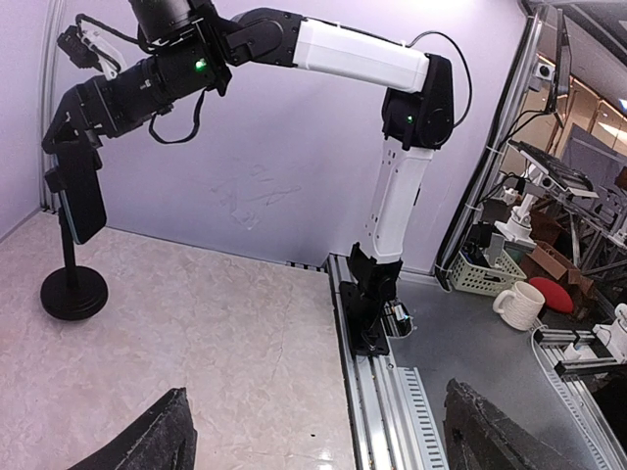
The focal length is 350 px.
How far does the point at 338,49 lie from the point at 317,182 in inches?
17.12

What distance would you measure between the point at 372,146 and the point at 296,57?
16.92 inches

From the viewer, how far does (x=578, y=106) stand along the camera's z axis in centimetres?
383.4

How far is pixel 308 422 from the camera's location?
41.5 centimetres

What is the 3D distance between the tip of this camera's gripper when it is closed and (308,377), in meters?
0.424

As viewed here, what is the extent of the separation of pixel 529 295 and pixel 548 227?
3.138 metres

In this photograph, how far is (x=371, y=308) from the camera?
0.599 metres

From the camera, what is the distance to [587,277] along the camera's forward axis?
8.274ft

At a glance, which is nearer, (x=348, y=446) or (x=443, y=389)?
(x=348, y=446)

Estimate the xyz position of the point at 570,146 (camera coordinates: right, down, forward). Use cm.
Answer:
(313.2, -109.5, 333.1)

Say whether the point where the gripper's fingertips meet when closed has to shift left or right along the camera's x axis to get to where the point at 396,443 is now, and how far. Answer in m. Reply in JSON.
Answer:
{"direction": "right", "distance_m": 0.111}

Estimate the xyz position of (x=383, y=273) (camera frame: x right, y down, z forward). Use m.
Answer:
(0.112, 0.061, 0.551)

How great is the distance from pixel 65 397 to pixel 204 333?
0.238 meters

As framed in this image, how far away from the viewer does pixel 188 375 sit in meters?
0.429

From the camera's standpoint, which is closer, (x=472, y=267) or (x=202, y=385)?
(x=202, y=385)

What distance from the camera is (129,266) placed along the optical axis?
58.8 cm

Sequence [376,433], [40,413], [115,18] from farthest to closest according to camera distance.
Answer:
[115,18] → [376,433] → [40,413]

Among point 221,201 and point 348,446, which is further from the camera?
point 221,201

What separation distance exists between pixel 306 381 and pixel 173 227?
494 millimetres

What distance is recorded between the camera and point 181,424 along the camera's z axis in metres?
0.086

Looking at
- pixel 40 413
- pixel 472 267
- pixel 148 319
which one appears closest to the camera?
pixel 40 413

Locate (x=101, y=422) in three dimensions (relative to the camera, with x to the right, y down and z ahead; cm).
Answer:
(-25.7, 22.5, 32.0)

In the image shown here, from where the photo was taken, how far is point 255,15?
10.88 inches

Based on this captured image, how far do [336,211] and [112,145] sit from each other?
53.4 cm

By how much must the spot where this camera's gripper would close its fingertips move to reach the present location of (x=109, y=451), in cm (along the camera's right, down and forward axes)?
(-4.6, -0.3, -3.8)

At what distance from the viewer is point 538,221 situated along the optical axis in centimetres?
313.8

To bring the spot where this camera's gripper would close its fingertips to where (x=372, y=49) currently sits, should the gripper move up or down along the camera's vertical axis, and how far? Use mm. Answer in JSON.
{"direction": "up", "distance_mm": 249}
